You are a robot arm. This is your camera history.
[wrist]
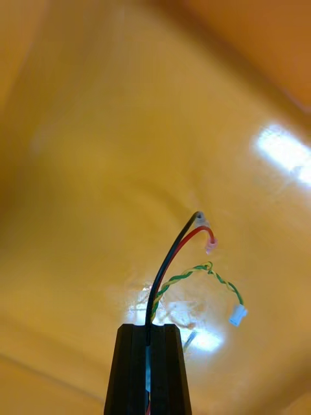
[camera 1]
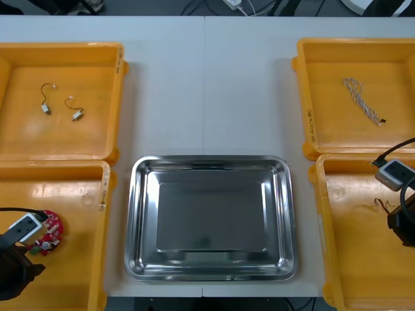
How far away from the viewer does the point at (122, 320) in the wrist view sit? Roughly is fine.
0.19m, roughly.
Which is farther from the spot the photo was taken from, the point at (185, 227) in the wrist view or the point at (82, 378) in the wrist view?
The more distant is the point at (82, 378) in the wrist view.
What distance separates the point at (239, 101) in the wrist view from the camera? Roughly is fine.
Maybe 0.13m.
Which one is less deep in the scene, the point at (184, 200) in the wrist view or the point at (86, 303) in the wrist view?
the point at (184, 200) in the wrist view
